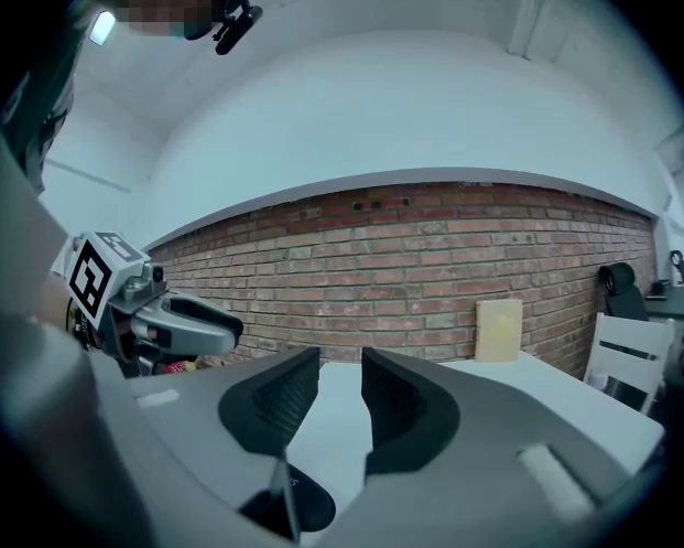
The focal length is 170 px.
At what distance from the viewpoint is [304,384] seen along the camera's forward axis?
0.286 ft

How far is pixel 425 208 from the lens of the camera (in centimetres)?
57.5

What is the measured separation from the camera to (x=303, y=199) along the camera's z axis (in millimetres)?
705

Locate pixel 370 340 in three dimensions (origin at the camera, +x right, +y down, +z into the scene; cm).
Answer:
(10.8, 25.1, 60.1)

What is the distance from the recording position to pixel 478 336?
1.550 feet

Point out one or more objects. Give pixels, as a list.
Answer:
- glasses case (279, 509)

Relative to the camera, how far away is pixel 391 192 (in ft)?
1.997

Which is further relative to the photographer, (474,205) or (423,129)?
(474,205)

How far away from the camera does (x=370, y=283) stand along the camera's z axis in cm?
61.4

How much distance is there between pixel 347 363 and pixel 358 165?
2.396ft

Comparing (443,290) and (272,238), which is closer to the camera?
(443,290)

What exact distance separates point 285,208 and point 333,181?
0.300 meters

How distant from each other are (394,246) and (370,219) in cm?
14.1

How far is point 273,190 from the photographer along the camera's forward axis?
1.903 ft

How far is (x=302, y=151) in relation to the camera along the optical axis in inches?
22.07

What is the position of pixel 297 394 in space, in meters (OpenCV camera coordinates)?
(-0.025, 0.067, 0.080)

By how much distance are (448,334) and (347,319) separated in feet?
1.266

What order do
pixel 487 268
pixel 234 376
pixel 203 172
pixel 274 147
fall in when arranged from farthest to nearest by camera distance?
pixel 203 172, pixel 274 147, pixel 487 268, pixel 234 376
